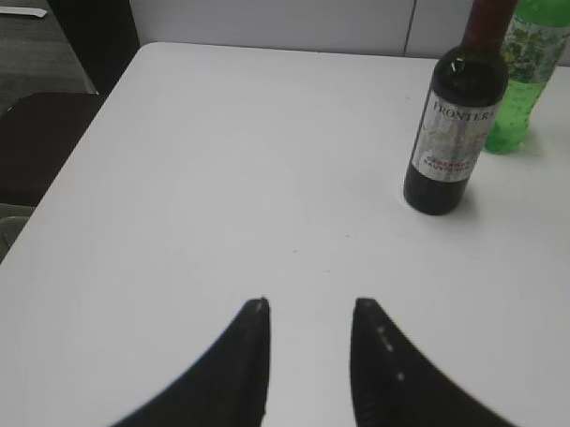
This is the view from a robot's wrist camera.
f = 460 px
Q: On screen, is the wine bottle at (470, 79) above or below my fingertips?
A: Above.
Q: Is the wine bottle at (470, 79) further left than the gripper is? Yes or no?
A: No.
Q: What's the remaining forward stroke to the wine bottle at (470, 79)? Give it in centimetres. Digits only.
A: 26.2
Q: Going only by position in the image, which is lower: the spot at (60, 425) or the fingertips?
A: The spot at (60, 425).
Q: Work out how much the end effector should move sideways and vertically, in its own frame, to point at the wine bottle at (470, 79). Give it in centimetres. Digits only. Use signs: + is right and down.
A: 12.3, -4.3
